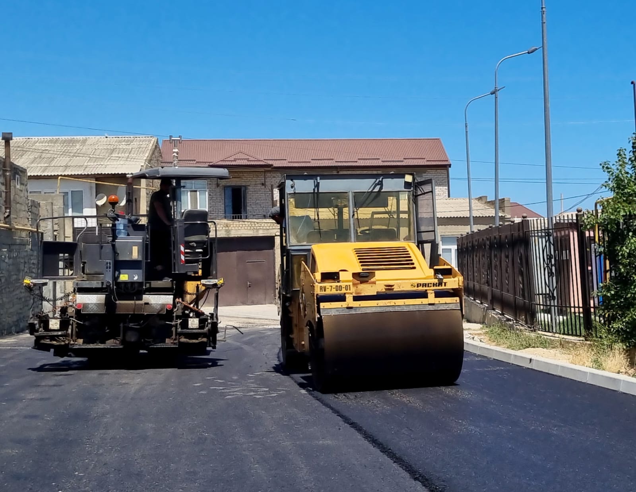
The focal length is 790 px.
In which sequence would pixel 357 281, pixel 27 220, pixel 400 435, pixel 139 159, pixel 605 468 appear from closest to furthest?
pixel 605 468
pixel 400 435
pixel 357 281
pixel 27 220
pixel 139 159

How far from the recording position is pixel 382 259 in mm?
9297

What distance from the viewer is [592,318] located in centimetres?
1222

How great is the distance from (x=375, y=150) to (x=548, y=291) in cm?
2794

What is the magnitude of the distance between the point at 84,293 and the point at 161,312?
1.15 metres

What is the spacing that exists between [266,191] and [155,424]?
30.3 metres

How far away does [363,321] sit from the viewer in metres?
8.62

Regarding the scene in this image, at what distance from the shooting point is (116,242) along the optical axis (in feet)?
37.8

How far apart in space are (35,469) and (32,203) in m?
17.0

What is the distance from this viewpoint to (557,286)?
13.3 metres

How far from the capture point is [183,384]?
400 inches

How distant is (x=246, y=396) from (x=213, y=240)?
13.3 feet

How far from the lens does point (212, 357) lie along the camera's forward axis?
1368cm

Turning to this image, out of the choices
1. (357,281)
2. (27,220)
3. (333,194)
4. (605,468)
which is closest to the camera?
(605,468)

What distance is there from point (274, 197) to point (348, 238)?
2661 cm

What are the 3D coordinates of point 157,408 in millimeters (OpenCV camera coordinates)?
(-1676, 1703, 8258)

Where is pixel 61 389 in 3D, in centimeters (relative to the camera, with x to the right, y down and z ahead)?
(-316, 177, 974)

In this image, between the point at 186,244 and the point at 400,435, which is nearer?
the point at 400,435

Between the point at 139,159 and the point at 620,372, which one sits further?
the point at 139,159

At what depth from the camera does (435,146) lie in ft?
137

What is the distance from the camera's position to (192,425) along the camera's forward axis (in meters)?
7.27

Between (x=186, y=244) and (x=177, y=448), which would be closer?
(x=177, y=448)

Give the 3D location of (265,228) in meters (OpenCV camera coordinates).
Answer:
(-2.27, -0.76, 34.25)
